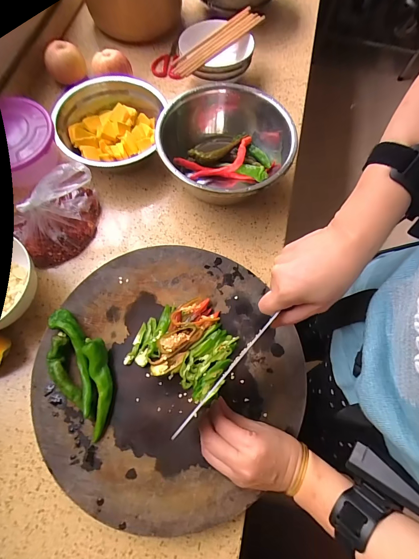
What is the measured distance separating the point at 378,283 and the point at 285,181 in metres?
0.29

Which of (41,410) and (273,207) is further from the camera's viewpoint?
(273,207)

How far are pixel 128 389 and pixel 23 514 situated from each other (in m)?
0.20

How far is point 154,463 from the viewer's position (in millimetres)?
386

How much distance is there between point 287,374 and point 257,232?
0.826 ft

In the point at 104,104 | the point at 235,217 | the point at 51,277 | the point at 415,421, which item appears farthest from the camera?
the point at 104,104

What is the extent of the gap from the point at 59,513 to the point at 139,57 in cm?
89.2

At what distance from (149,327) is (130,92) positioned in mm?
473

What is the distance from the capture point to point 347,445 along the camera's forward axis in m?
0.42

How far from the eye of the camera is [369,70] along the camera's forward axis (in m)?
2.02

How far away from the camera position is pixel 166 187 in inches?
23.40

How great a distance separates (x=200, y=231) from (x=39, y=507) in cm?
46.2

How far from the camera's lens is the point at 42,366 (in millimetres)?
423

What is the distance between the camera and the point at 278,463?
32.8 cm

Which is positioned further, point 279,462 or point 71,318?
point 71,318

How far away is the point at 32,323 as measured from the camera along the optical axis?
0.49m

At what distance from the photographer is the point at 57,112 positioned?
551 mm

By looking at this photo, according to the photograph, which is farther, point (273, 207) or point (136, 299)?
point (273, 207)

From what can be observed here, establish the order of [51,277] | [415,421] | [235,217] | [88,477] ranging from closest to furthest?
[415,421], [88,477], [51,277], [235,217]

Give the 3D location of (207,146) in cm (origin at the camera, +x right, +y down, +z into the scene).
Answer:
(-0.4, -26.9, 62.2)

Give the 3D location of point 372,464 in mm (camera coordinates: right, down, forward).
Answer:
(162, 183, 304)

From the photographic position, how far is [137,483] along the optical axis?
0.38 m

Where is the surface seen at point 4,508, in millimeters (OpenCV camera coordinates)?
(-268, 299, 402)
